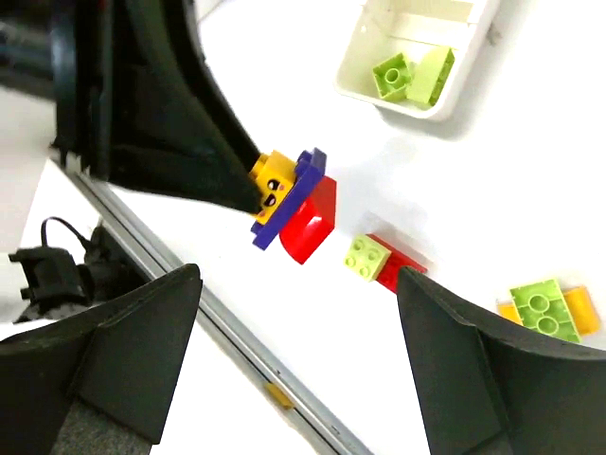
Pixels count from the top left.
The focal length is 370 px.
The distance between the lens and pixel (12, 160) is 61.7 centimetres.
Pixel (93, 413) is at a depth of 7.8 centimetres.
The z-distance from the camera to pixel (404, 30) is 34.2 centimetres.
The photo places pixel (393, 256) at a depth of 33.2 centimetres.
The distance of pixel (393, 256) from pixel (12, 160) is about 65.6 centimetres.
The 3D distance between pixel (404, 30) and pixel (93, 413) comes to 36.9 centimetres.
